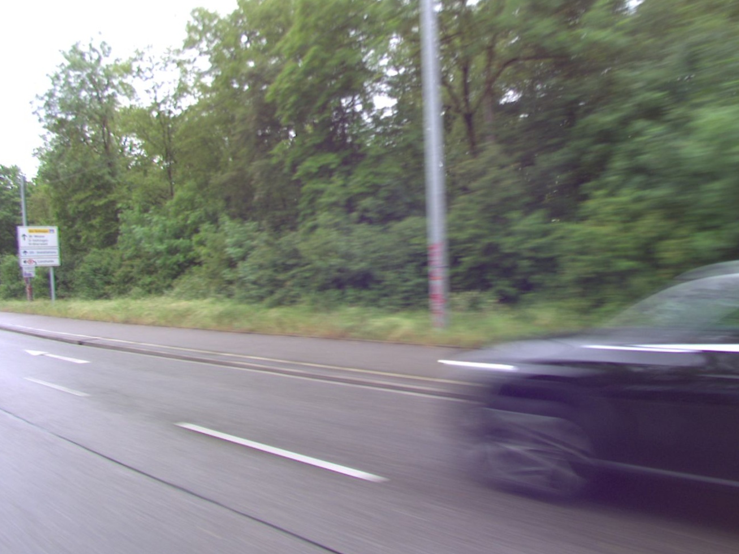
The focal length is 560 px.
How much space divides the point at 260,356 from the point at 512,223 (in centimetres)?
689

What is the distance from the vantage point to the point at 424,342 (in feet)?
38.9

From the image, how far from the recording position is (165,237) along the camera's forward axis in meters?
28.4

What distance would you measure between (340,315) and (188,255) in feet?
50.3

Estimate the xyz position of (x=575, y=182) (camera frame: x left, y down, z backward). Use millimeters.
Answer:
(-5348, -2361, -14560)

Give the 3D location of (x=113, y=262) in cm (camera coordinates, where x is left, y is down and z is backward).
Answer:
(1390, -78, -3103)

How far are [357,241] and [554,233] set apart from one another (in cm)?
532

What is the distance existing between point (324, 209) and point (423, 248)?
561 cm

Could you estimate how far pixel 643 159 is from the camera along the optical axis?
1239 centimetres

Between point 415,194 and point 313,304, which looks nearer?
point 313,304

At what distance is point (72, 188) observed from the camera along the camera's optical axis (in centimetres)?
4032

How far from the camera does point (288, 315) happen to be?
15356mm

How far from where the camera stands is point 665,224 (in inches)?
416

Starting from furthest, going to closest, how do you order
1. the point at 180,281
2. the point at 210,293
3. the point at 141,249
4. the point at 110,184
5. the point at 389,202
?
the point at 110,184, the point at 141,249, the point at 180,281, the point at 210,293, the point at 389,202

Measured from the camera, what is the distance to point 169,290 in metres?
27.2

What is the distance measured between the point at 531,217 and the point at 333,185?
740cm

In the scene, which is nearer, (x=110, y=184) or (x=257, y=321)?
(x=257, y=321)

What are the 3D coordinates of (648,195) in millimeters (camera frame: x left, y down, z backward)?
(-5615, -1586, -11262)

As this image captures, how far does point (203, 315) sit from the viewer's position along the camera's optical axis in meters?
17.8

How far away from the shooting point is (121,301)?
997 inches

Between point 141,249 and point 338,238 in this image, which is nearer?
point 338,238

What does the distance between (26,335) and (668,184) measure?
872 inches

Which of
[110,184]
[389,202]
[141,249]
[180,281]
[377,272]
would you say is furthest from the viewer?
[110,184]
